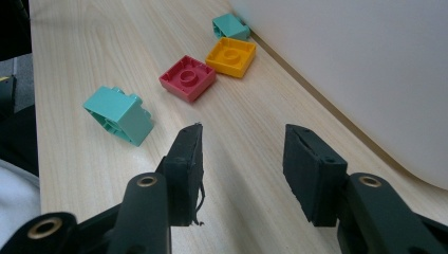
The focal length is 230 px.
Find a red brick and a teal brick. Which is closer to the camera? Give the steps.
Red brick: pixel (188, 77), depth ≈ 18.4 cm
Teal brick: pixel (118, 113), depth ≈ 13.8 cm
Compare the depths: 13.8 < 18.4
Answer: teal brick
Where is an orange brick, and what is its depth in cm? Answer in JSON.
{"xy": [230, 56], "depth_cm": 19.3}
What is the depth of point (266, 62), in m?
0.195
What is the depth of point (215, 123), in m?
0.166
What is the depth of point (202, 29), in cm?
23.0
